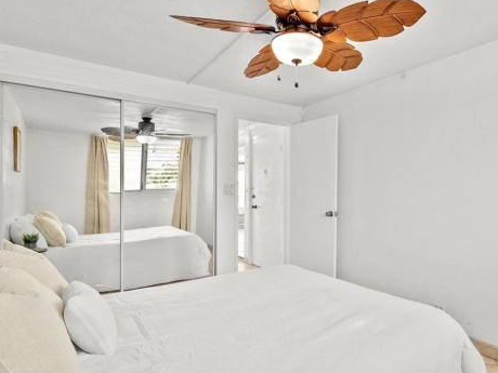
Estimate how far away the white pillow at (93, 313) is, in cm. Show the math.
Endpoints: (76, 280), (101, 354)
Real span ≈ 30.4 cm
Span in the image = √((101 - 76)² + (354 - 280)²) = 78 px
Focal length ≈ 350 px
Distance from the camera = focal length × real span / span in the image = 350 × 30.4 / 78 = 136.4 cm
